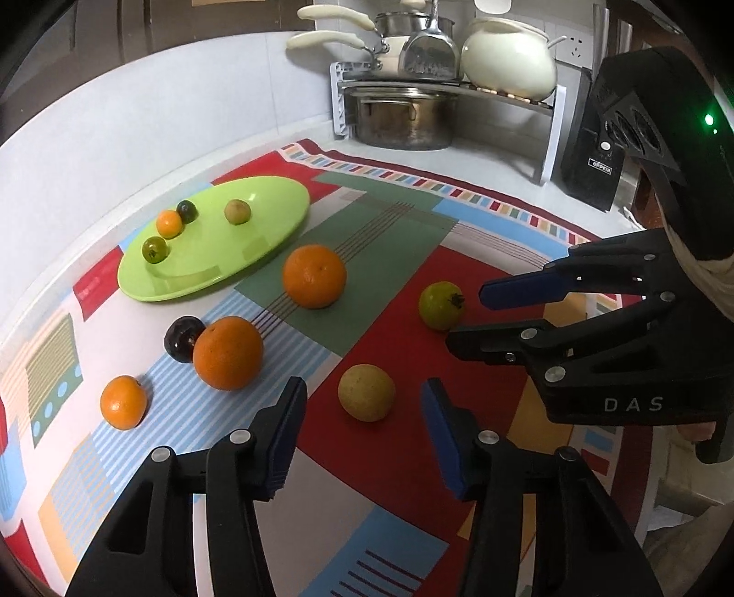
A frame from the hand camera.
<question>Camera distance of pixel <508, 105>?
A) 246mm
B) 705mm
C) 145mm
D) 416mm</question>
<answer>D</answer>
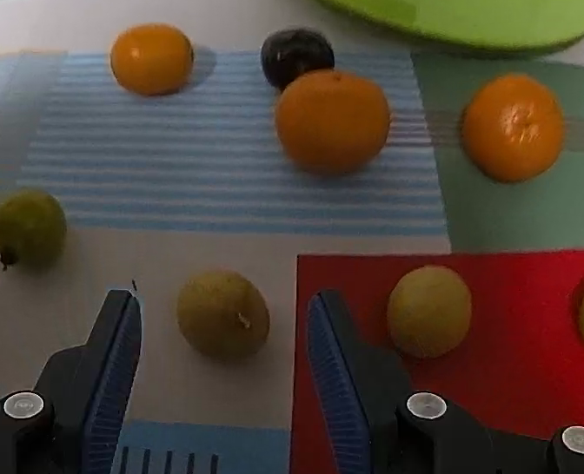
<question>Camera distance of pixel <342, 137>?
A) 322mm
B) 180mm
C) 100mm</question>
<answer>B</answer>
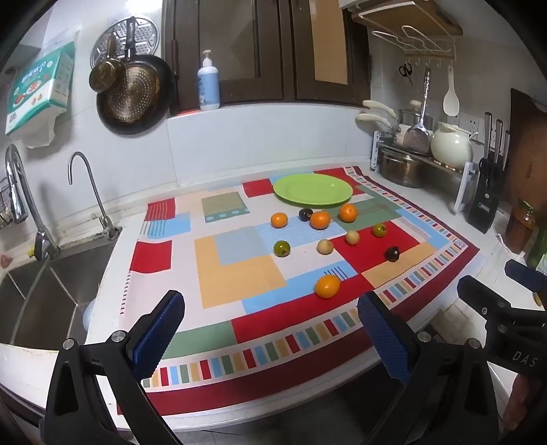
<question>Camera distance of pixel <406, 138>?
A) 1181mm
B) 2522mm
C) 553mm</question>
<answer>C</answer>
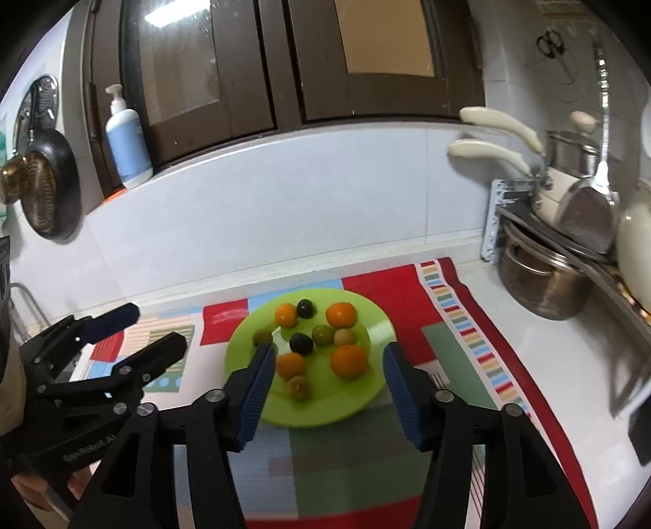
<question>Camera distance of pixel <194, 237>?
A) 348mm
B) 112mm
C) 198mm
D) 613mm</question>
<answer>A</answer>
